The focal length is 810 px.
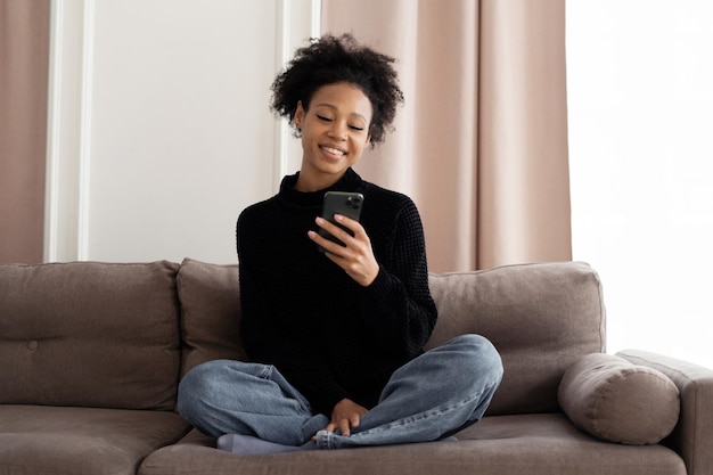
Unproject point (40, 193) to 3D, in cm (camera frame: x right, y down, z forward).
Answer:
(-111, -16, 283)

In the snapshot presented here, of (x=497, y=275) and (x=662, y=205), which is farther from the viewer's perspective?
(x=662, y=205)

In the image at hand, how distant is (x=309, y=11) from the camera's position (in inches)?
108

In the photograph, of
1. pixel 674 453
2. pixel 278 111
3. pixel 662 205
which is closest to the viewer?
pixel 674 453

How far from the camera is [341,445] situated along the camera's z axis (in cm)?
163

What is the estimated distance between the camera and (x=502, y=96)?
2662 mm

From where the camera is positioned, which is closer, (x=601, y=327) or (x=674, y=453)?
(x=674, y=453)

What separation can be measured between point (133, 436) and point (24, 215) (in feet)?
4.30

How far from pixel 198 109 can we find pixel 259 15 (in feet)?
1.26

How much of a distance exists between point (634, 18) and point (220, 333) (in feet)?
5.77

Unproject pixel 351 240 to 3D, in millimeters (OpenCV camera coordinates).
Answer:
(-11, 7, 1738)

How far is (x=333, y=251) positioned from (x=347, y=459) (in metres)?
0.44

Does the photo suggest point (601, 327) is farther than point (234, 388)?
Yes

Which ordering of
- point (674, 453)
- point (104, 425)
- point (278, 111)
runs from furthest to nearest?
point (278, 111), point (104, 425), point (674, 453)

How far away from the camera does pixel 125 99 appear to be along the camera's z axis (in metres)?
2.80

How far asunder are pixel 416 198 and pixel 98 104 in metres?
1.15

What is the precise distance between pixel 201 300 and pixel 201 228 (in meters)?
0.59

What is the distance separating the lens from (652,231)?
2742 mm

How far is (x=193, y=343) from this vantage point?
222cm

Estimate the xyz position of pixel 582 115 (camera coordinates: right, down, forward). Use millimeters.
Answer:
(777, -419, 2771)

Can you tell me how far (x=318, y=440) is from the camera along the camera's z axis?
164 centimetres

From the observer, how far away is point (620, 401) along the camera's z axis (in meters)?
1.63

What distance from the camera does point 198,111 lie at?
2.78m
